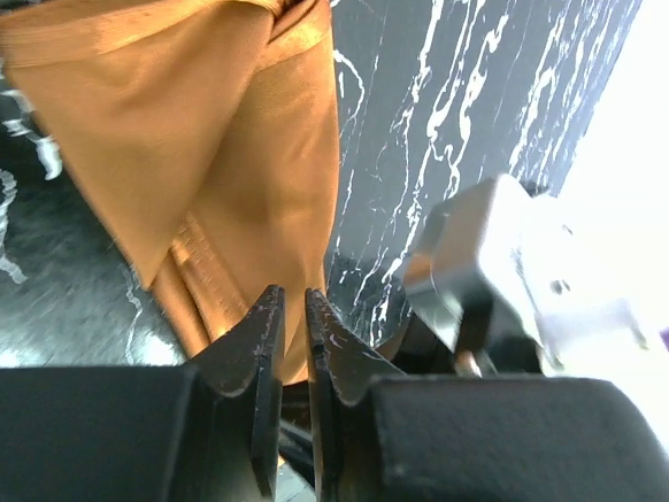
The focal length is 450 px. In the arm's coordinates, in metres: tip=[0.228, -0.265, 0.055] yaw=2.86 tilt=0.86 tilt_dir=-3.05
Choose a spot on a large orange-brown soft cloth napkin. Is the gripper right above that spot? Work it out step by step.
Large orange-brown soft cloth napkin: pixel (179, 87)
Where the gripper would land: (254, 269)
Error right in the picture: about -0.013 m
Error up in the picture: about 0.064 m
Picture right, in the arm's axes = (cos(yaw), sin(yaw)) = (cos(2.86), sin(2.86)) = (-0.961, 0.278)
Picture up, in the arm's axes = (-sin(yaw), cos(yaw)) = (-0.278, -0.961)
Move = error right * picture right + error up * picture up = -0.013 * (-0.961, 0.278) + 0.064 * (-0.278, -0.961) = (-0.005, -0.065) m
New position = tip + move = (0.228, -0.265) + (-0.005, -0.065) = (0.223, -0.330) m
Distance to move = sqrt((-0.005)^2 + (-0.065)^2) = 0.065 m
Lined up (within 0.02 m)? 0.065 >= 0.02, so no
